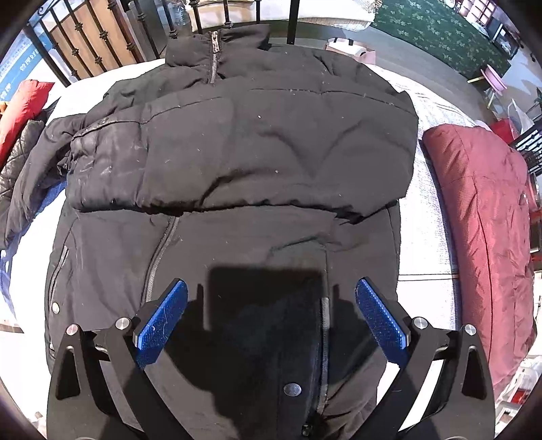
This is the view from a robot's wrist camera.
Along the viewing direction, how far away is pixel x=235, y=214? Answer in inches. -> I'd estimate 7.1 inches.
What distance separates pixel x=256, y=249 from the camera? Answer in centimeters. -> Around 17.2 centimeters.
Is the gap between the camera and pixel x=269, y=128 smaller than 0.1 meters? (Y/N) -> N
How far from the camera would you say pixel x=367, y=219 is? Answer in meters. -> About 0.187 meters from the camera.
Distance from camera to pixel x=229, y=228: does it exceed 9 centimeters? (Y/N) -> Y
